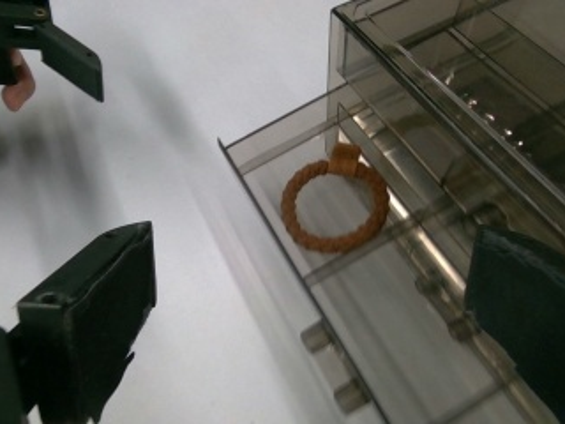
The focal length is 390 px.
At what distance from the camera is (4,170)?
27.5cm

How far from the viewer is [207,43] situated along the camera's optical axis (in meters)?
0.319

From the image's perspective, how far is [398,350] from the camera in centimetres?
19.6

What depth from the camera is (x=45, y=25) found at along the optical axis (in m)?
0.195

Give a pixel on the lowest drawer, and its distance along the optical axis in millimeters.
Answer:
(322,265), 221 millimeters

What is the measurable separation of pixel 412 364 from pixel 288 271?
8.0cm

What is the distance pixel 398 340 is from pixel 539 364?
0.430ft

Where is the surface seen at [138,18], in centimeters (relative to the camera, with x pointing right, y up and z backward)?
(-13.1, 17.6, -34.4)

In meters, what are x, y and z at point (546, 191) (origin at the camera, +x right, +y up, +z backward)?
(0.080, 0.006, -0.118)

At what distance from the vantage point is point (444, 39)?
0.203m

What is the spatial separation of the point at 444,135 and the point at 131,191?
0.198 meters

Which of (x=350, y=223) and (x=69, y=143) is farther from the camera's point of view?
(x=69, y=143)

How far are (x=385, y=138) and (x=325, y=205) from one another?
0.219 feet

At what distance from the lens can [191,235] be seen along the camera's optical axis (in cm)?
23.7

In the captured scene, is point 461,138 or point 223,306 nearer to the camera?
point 461,138

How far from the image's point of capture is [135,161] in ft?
0.880

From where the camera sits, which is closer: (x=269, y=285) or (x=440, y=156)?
(x=440, y=156)

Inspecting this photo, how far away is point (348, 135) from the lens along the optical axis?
20.6 cm

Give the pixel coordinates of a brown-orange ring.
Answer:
(334, 205)
